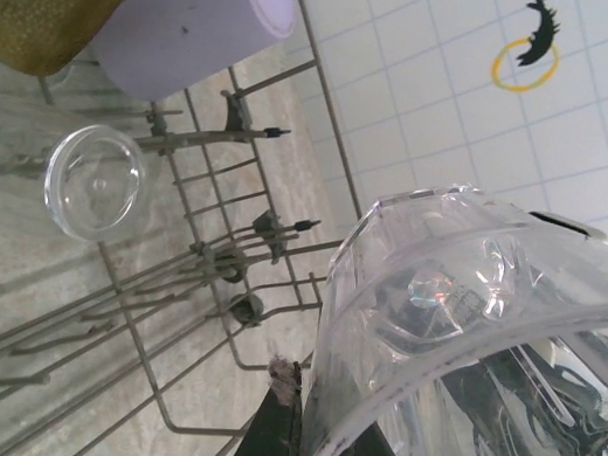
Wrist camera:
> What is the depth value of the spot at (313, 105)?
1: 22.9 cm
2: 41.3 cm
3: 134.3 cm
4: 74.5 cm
4: 74.5 cm
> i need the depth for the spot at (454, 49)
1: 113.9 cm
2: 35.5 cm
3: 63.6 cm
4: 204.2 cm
3: 63.6 cm
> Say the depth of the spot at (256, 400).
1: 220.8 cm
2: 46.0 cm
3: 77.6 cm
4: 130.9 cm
2: 46.0 cm
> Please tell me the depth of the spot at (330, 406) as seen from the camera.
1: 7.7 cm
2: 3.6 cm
1: 7.7 cm
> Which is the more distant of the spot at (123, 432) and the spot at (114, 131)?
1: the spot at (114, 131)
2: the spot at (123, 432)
2: the spot at (123, 432)
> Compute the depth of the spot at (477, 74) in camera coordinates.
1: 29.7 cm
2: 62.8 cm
2: 62.8 cm
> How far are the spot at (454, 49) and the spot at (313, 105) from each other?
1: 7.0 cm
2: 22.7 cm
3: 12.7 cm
2: 22.7 cm
